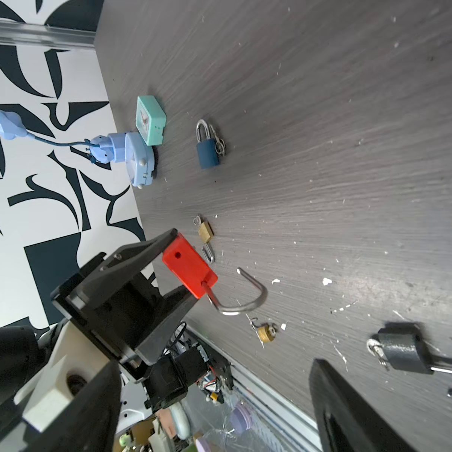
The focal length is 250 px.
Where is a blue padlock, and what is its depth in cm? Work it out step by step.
Location: (207, 145)
Edges: (203, 120), (209, 167)
Span in pixels = √((209 - 203)² + (167 - 120)²) = 47 px
Physical span ≈ 6.7 cm
Depth = focal length × physical span / span in pixels = 250 × 6.7 / 47 = 35.6 cm
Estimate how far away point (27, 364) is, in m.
0.21
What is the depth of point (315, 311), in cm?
28.4
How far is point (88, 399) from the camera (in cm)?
7.3
